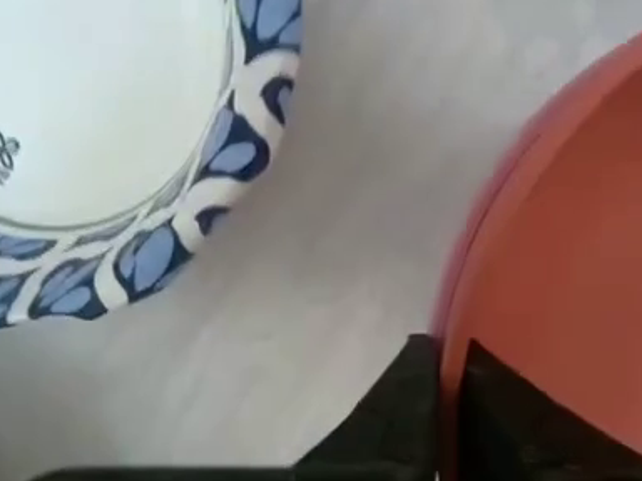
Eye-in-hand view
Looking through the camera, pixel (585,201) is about 11.4 cm away.
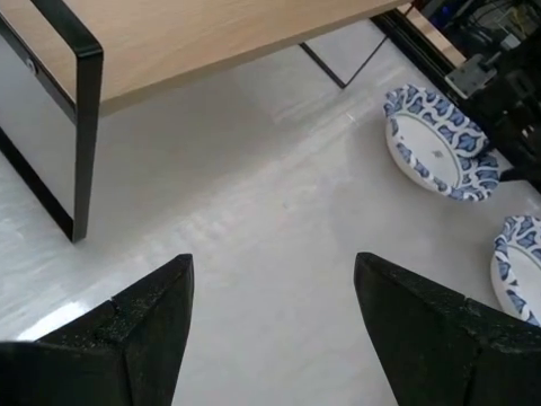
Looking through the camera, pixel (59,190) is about 28.0 cm away.
